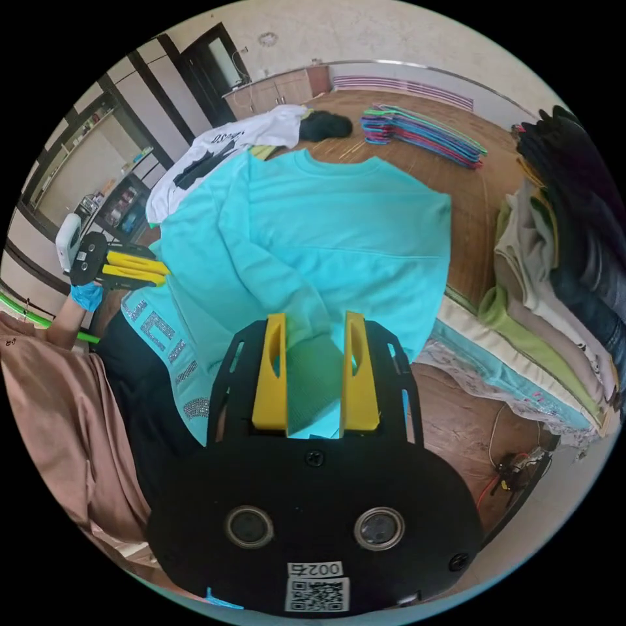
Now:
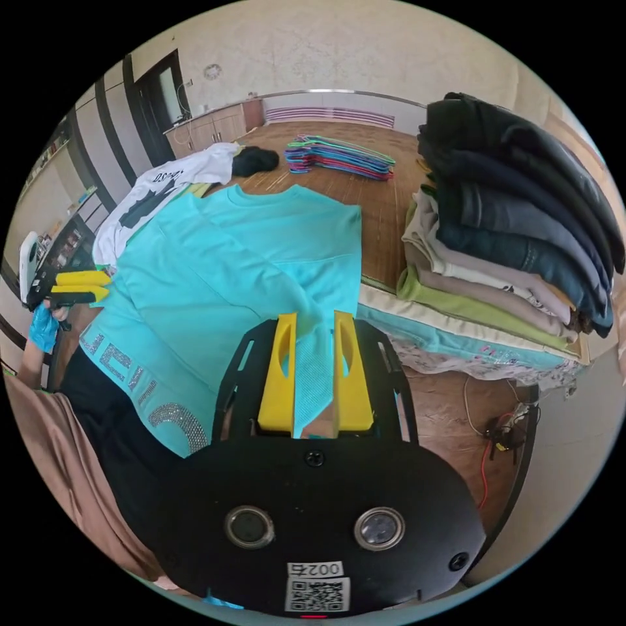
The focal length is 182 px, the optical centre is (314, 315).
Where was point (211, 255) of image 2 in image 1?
[271, 229]
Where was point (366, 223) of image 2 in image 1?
[455, 217]
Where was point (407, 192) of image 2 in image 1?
[497, 188]
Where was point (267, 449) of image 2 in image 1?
on the gripper
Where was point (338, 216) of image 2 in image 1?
[424, 204]
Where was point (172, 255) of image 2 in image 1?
[227, 223]
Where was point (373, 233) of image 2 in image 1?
[462, 232]
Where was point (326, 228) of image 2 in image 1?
[410, 216]
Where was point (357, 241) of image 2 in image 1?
[446, 241]
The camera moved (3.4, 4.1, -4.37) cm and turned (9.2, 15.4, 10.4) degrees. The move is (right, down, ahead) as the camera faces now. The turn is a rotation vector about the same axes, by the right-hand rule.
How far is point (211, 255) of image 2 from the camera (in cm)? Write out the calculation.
In image 1: (271, 229)
Lens distortion: too large to triangulate
Estimated depth: about 34.1 cm
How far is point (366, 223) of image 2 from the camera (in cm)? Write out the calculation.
In image 1: (455, 217)
Lens distortion: too large to triangulate
Estimated depth: about 41.4 cm
